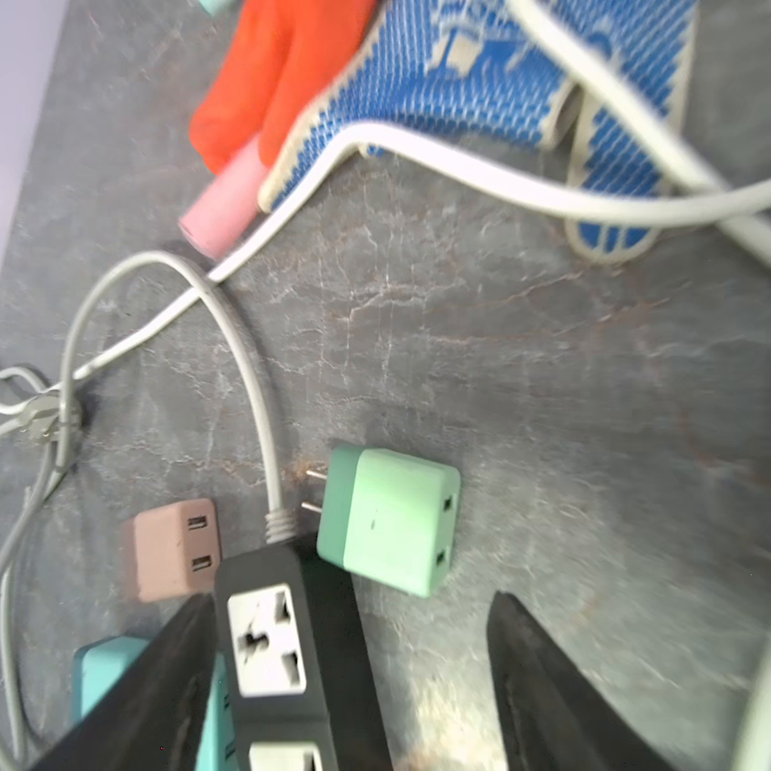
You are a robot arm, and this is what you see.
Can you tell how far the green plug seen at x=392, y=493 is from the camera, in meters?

0.153m.

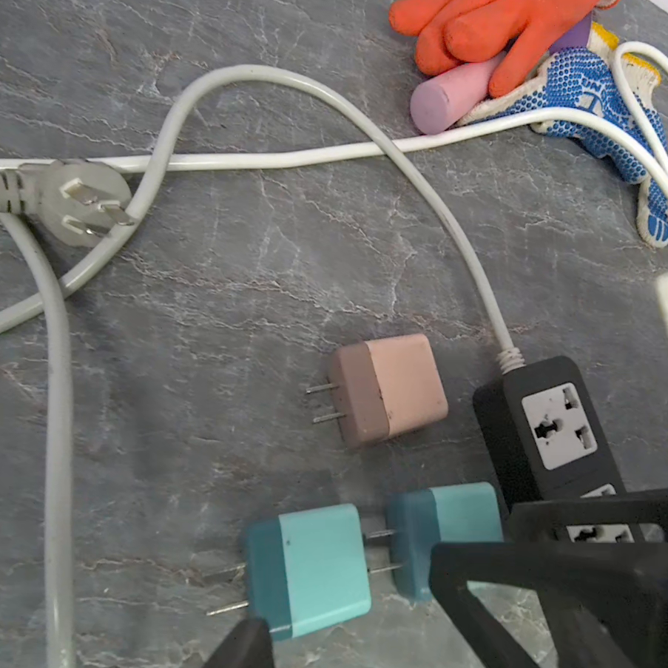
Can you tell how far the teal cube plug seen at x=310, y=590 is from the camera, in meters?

0.188m.

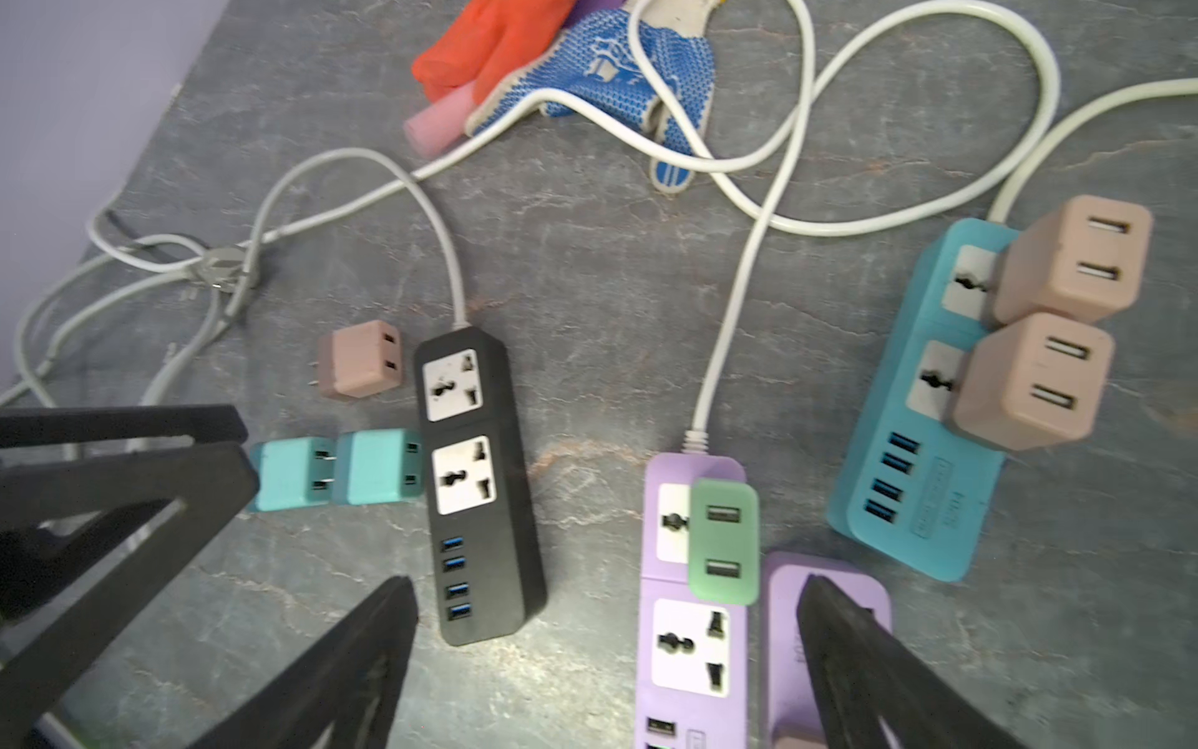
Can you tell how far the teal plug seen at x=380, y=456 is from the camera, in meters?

0.254m.

